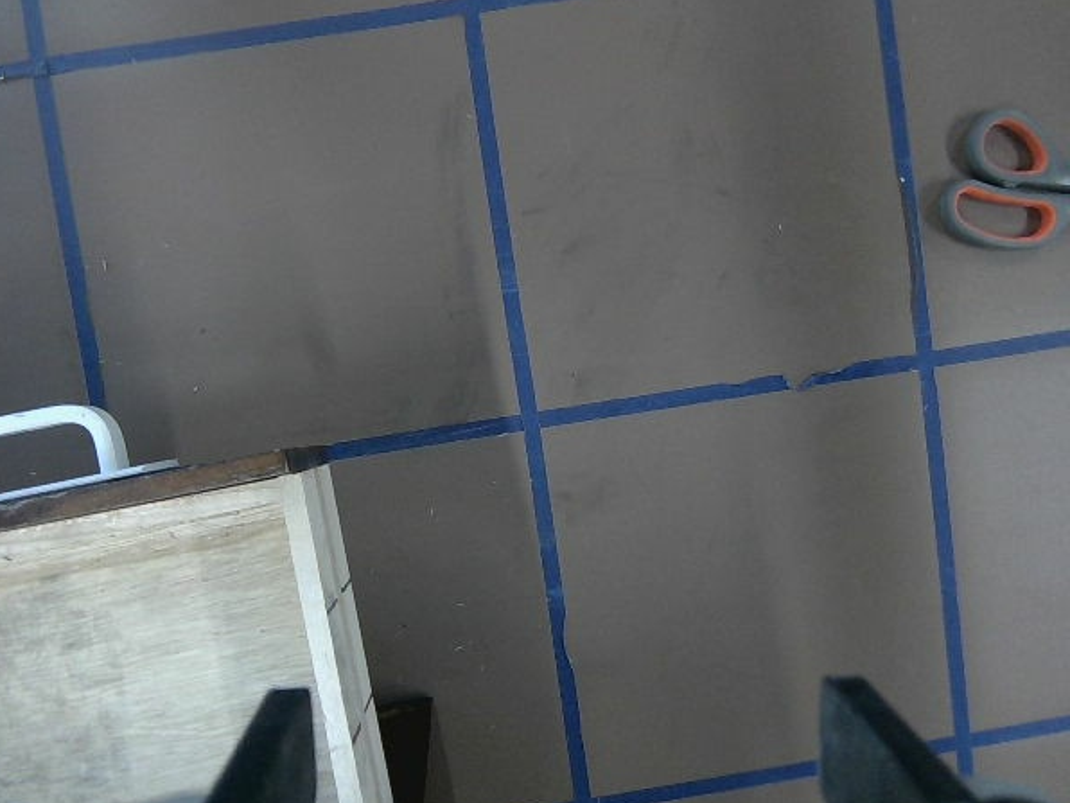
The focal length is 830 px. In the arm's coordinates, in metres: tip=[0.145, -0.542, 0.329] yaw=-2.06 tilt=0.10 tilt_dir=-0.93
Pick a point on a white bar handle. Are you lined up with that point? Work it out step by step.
White bar handle: at (106, 435)
Where the gripper would land: (500, 490)
Gap right in the picture ≈ -0.164 m
Gap up in the picture ≈ 0.045 m
Picture right, in the arm's axes = (cos(yaw), sin(yaw)) = (cos(-2.06), sin(-2.06)) = (-0.470, -0.883)
Picture up, in the arm's axes = (-sin(yaw), cos(yaw)) = (0.883, -0.470)
Move = gap right · picture right + gap up · picture up = -0.164 · (-0.470, -0.883) + 0.045 · (0.883, -0.470) = (0.117, 0.124) m
New position = tip + move = (0.145, -0.542) + (0.117, 0.124) = (0.262, -0.418) m
Distance to move = √(0.117² + 0.124²) = 0.170 m
Lined up (within 0.02 m)? 0.170 ≥ 0.02, so no
